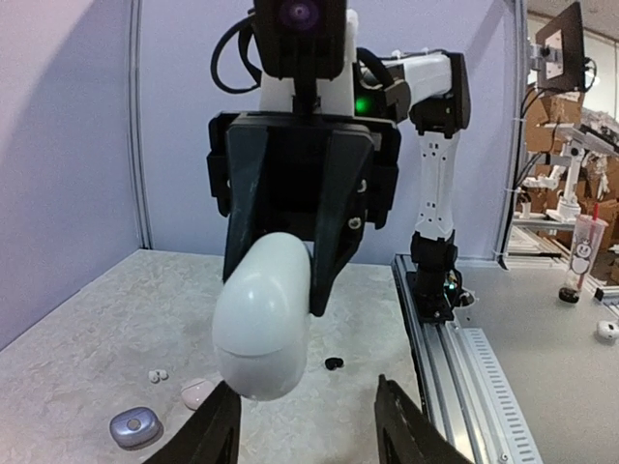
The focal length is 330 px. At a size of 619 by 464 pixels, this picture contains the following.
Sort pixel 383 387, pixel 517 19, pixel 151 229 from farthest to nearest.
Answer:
pixel 151 229
pixel 517 19
pixel 383 387

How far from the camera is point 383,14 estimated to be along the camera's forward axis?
66.3cm

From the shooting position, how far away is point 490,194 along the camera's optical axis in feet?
2.490

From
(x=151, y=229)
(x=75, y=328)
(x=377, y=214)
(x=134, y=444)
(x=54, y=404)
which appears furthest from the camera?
(x=151, y=229)

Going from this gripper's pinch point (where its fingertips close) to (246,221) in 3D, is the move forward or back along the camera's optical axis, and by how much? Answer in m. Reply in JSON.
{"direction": "forward", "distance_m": 0.025}

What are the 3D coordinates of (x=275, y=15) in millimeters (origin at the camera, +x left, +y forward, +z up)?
(12, 108, 81)

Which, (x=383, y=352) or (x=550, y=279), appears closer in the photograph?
(x=383, y=352)

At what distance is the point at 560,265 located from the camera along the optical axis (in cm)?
75.3

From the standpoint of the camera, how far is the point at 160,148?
0.853 metres

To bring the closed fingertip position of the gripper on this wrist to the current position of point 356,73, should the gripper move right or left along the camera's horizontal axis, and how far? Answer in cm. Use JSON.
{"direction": "right", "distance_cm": 3.8}

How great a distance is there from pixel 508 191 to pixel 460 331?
424mm

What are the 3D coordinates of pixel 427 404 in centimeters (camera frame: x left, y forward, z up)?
(-16.0, 37.4, -23.5)

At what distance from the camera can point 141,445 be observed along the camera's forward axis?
0.295m

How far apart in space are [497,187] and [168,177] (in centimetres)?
89.6

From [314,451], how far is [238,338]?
0.333 m

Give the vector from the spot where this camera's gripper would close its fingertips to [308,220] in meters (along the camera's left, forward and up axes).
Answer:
(0.000, 0.082, 0.056)

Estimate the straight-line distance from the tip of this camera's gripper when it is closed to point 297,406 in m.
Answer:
0.339

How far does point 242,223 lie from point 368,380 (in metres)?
0.391

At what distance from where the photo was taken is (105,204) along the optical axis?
751mm

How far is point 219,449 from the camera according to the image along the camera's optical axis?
0.063 meters

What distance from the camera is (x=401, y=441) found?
0.211 feet

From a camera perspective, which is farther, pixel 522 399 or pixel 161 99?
pixel 161 99

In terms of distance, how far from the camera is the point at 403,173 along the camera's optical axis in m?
0.785

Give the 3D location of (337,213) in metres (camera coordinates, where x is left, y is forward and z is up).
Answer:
(-0.011, 0.120, 0.005)

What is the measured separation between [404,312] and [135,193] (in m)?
0.795

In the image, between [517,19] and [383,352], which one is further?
[517,19]

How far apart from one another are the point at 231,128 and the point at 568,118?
4.183m
